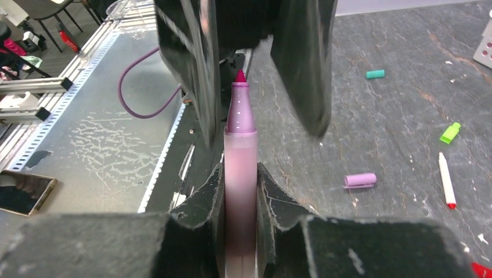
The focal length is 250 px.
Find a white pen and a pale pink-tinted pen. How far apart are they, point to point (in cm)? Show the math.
White pen: pixel (443, 163), depth ≈ 35.0 cm
Pale pink-tinted pen: pixel (239, 132), depth ≈ 10.1 cm
Gap in the image plane ≈ 28.4 cm
Depth gap = 35.0 − 10.1 = 24.9 cm
Total distance = √(gap in the image plane² + depth gap²) = √(28.4² + 24.9²) = 37.8 cm
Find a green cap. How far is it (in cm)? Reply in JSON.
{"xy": [451, 131], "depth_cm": 37.0}
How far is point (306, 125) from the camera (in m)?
0.11
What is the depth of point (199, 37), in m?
0.09
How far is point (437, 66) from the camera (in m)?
0.46
